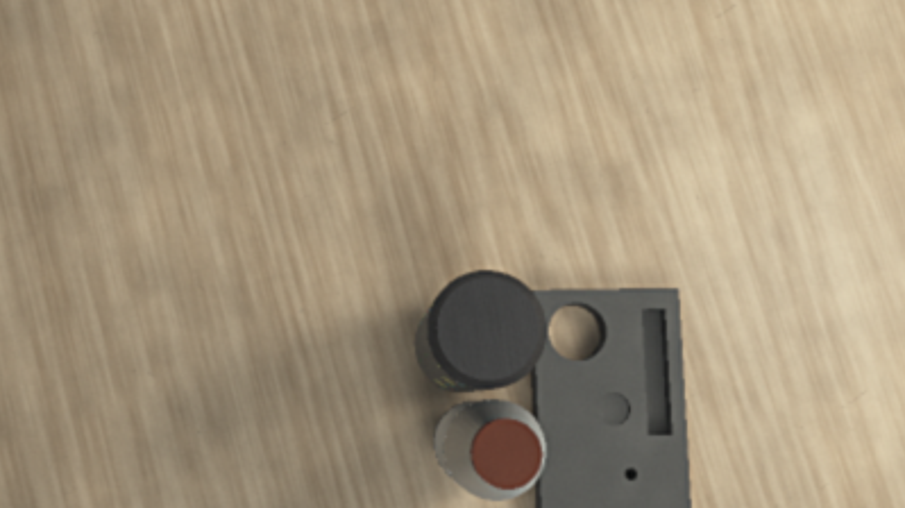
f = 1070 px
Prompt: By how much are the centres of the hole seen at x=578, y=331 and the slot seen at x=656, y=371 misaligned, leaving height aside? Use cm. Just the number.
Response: 4.8

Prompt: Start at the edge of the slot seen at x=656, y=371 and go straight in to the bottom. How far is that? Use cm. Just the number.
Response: 1.1

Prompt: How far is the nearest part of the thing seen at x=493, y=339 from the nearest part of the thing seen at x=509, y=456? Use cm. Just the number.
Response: 0.4

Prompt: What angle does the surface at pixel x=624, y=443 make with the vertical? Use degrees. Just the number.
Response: 90

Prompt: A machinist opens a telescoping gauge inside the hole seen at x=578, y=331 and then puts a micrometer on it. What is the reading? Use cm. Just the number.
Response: 3.2

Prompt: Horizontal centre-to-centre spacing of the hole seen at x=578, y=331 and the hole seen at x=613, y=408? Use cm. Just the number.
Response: 4.6

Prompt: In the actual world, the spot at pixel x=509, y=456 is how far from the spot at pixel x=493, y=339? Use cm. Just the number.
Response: 5.1

